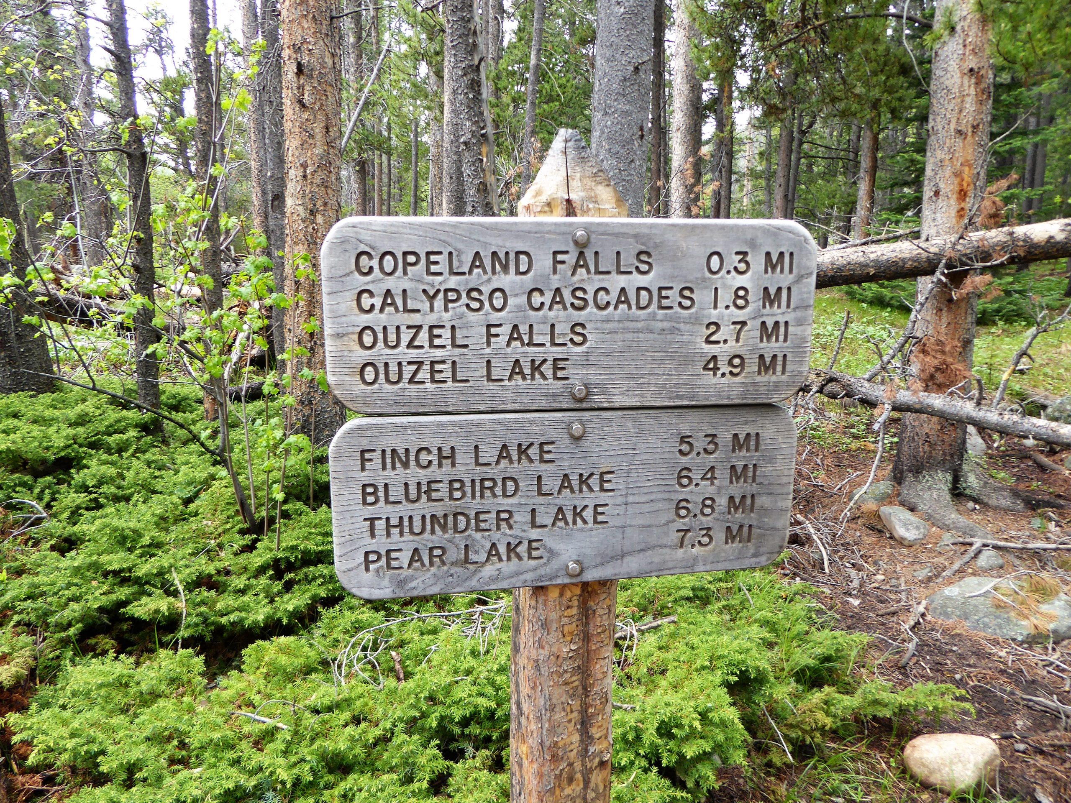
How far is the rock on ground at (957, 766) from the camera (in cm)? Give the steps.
Opposite edges: (903, 762), (1000, 762)
Physical span ≈ 38.9 cm
Span in the image = 1000 - 903 = 97 px
Focal length ≈ 570 px
Distance from the camera = focal length × physical span / span in the image = 570 × 38.9 / 97 = 228.6 cm
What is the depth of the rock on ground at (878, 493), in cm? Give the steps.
Opposite edges: (857, 503), (894, 484)
Physical span ≈ 35.1 cm
Span in the image = √((894 - 857)² + (503 - 484)²) = 42 px
Distance from the camera = focal length × physical span / span in the image = 570 × 35.1 / 42 = 476.4 cm
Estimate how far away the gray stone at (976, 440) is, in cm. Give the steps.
Opposite edges: (972, 425), (972, 456)
Physical span ≈ 29.9 cm
Span in the image = 456 - 425 = 31 px
Distance from the camera = focal length × physical span / span in the image = 570 × 29.9 / 31 = 549.8 cm
